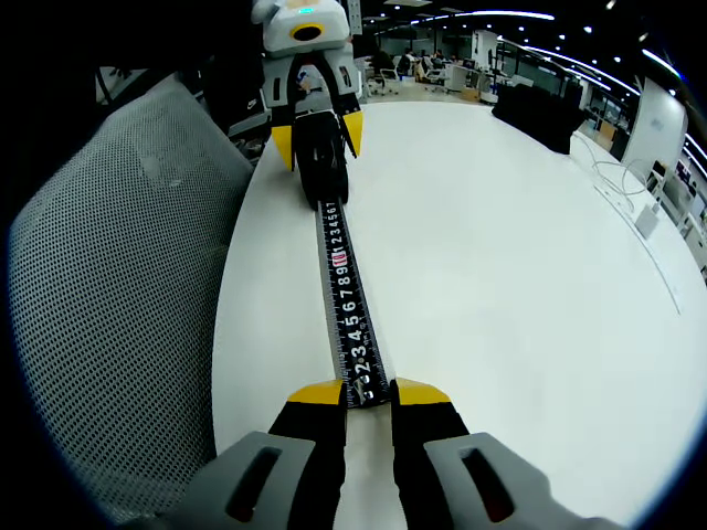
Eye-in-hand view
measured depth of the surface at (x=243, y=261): 19.3 cm
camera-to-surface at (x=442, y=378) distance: 12.6 cm
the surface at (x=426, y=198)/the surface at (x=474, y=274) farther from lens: The surface at (x=426, y=198)
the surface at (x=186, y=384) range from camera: 12.1 cm
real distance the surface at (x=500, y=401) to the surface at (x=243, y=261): 22.9 cm
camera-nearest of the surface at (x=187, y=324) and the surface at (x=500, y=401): The surface at (x=500, y=401)
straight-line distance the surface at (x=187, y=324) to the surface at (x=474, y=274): 23.7 cm
